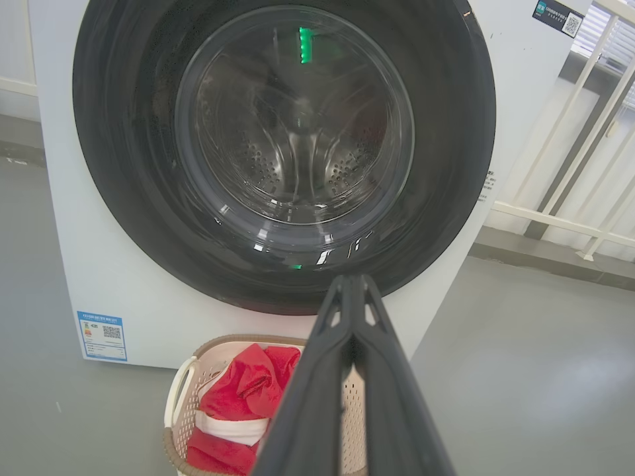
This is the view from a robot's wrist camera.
pixel (530, 26) observed depth:
37 centimetres
farther from viewpoint pixel (110, 63) vs pixel (152, 139):
Pixel (152, 139)
camera depth of pixel (127, 451):
48 centimetres
direct distance pixel (530, 26)–pixel (83, 440):
82 centimetres
sensor-to-pixel (107, 410) distance:
52 centimetres
